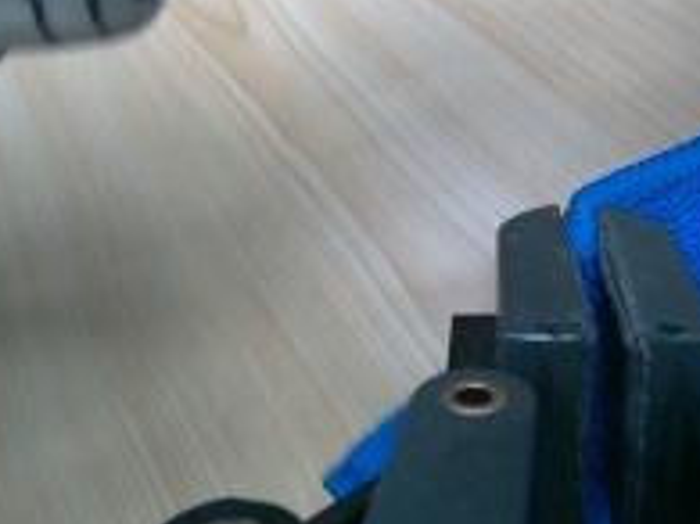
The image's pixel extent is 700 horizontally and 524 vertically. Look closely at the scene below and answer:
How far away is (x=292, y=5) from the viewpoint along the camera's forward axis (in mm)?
265

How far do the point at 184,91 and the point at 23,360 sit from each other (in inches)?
3.64

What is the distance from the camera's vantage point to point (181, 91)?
0.820 feet

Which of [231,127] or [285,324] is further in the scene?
[231,127]

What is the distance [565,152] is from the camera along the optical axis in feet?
0.645

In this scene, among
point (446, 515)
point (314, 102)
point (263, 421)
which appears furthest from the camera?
point (314, 102)

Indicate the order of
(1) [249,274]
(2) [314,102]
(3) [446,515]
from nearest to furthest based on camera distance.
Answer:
1. (3) [446,515]
2. (1) [249,274]
3. (2) [314,102]

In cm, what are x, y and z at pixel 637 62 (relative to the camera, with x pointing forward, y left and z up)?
(20.9, -8.1, 5.7)

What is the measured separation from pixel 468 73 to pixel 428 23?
0.029 m

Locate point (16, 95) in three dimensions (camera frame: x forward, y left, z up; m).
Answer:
(0.269, 0.103, 0.053)

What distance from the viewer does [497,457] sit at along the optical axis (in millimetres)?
62

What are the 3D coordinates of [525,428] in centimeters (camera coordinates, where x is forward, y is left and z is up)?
(6.5, -1.5, -1.4)

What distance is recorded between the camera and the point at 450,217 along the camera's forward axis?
0.635ft

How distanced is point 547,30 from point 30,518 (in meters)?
0.179

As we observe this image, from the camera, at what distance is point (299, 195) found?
211mm

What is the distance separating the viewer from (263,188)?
216mm

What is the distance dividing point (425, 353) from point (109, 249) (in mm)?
92

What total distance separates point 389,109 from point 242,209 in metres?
0.049

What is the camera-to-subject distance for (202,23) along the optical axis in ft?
0.886

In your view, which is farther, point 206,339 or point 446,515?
point 206,339

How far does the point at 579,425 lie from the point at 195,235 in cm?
15.2

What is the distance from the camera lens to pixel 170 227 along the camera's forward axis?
8.49 inches
